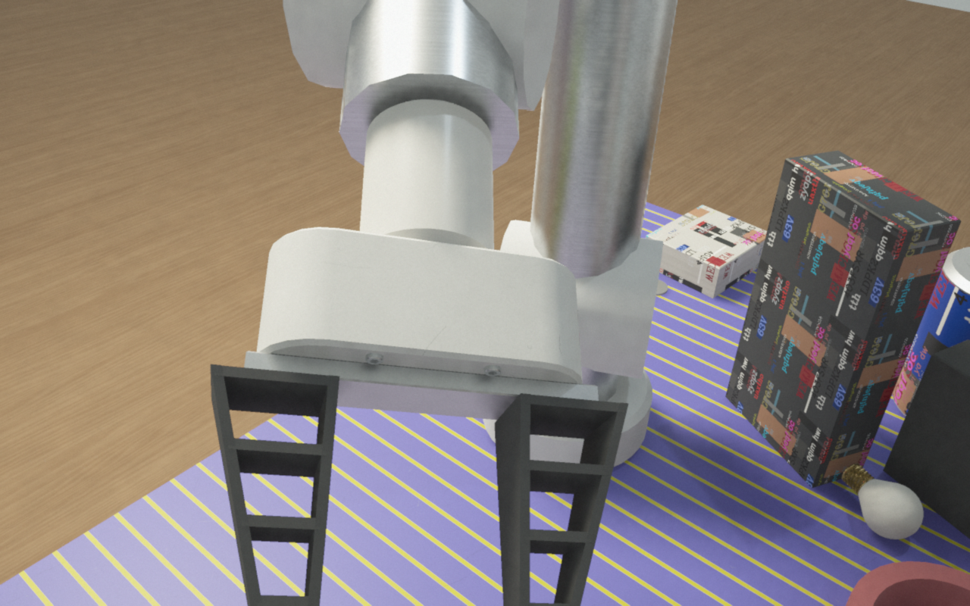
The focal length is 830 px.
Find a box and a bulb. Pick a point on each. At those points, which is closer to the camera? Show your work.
Box: at (708, 250), depth ≈ 67.1 cm
Bulb: at (885, 504), depth ≈ 45.3 cm
Depths: 45.3 < 67.1
Answer: bulb
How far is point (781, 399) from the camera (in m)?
0.508
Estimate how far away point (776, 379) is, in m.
0.509
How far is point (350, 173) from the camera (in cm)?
248.3
